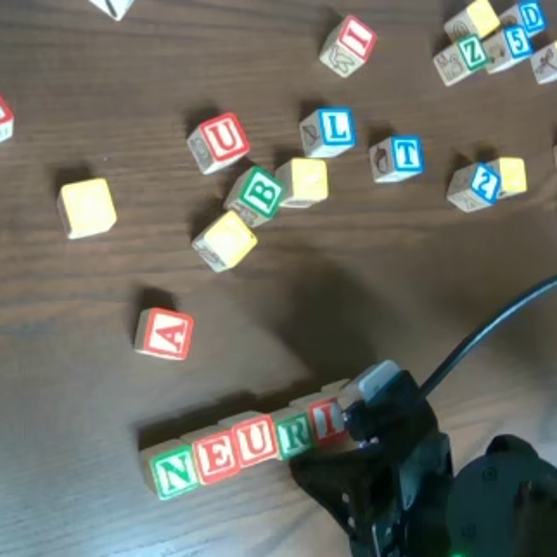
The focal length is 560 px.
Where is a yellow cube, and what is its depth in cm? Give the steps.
Pixel: (85, 206)
Edge pixels: (80, 181), (93, 233)
Size in the image = sqrt((93 - 80)^2 + (233 - 181)^2) = 54 px
True size: about 3.4 cm
Distance from the camera = focal length * true size / size in the image = 560 * 3.4 / 54 = 35.3 cm
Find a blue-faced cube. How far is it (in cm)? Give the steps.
Pixel: (327, 134)
Edge pixels: (301, 138), (354, 127)
Size in the image = sqrt((354 - 301)^2 + (138 - 127)^2) = 54 px
True size: about 4.2 cm
Distance from the camera = focal length * true size / size in the image = 560 * 4.2 / 54 = 43.6 cm
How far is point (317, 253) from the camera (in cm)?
46.1
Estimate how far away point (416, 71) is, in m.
0.515
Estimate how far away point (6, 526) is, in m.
0.360
